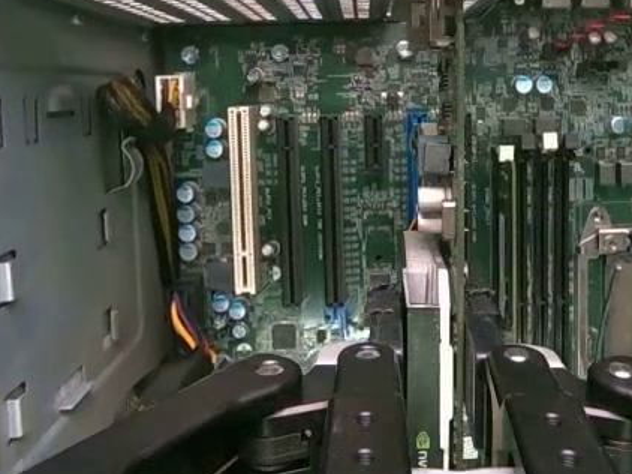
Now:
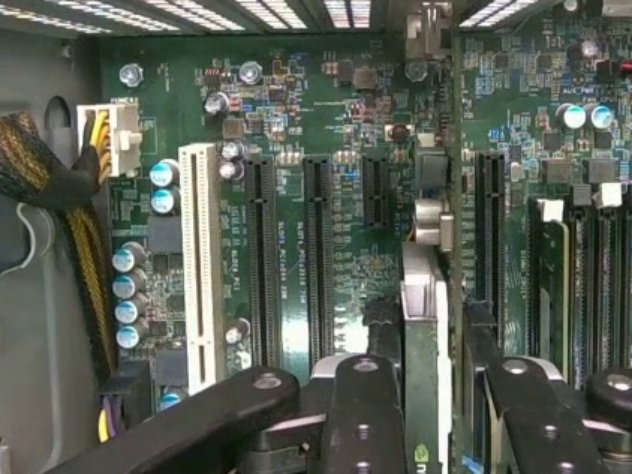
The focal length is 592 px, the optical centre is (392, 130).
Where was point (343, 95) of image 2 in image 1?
[349, 69]
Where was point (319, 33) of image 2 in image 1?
[331, 23]
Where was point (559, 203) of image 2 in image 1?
[511, 147]
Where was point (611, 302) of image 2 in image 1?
[555, 227]
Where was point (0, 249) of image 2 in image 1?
[110, 174]
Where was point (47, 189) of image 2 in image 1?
[149, 127]
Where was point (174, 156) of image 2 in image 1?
[222, 115]
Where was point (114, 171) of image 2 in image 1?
[182, 124]
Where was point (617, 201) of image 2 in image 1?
[554, 146]
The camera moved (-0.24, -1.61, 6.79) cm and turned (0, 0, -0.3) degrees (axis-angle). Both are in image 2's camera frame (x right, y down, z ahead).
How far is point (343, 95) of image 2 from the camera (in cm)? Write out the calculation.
In image 1: (349, 69)
Lens distortion: small
With the camera's turn undone = (349, 69) rotated by (0, 0, 0.3) degrees = (349, 69)
Parallax in y = 69 − 95 = -26 px
Pixels from centre = 69 − 130 = -61 px
Depth = (focal length × move down − pixels from centre × move ahead) ÷ parallax = (592 × (-1.61) − (-61) × 6.79) ÷ (-26) = (-953.12 − (-414.19)) ÷ (-26) = -538.93 ÷ (-26) = 20.7 cm
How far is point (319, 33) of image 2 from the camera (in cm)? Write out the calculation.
In image 1: (331, 23)
Lens distortion: small
With the camera's turn undone = (331, 23) rotated by (0, 0, 0.3) degrees = (332, 23)
Parallax in x = 332 − 319 = 13 px
Pixels from centre = 332 − 392 = -60 px
Depth = (focal length × move right − pixels from centre × move ahead) ÷ parallax = (592 × (-0.24) − (-60) × 6.79) ÷ 13 = (-142.08 − (-407.4)) ÷ 13 = 265.32 ÷ 13 = 20.4 cm
